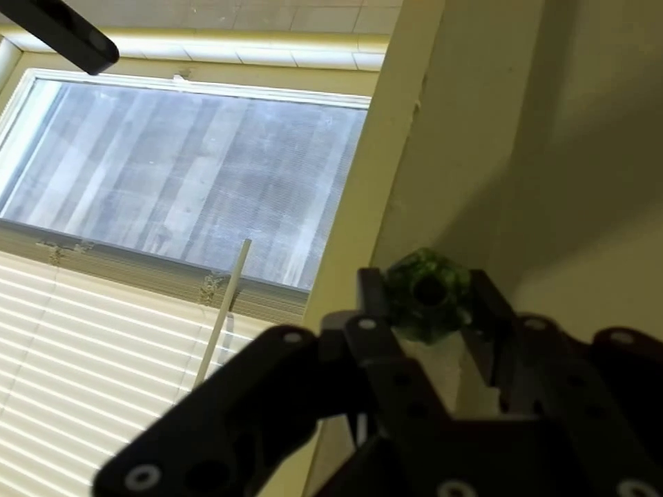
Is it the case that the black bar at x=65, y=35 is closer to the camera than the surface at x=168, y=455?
no
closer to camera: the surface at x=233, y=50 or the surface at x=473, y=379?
surface at x=473, y=379
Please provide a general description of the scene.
A black mechanical gripper is positioned in front of a pale wall, with a small green object between its fingers. To the left is a window with partially lowered, light-coloured blinds. The view is tilted, and shadows fall across the wall on the right.
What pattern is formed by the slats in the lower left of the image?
The slats form a pattern of parallel, light-coloured stripes.
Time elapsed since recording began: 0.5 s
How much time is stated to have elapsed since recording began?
The stated elapsed time is 0.5 s.
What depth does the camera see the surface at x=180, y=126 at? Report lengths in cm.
84.6
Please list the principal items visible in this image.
Black gripper, green object, window, blinds, wall
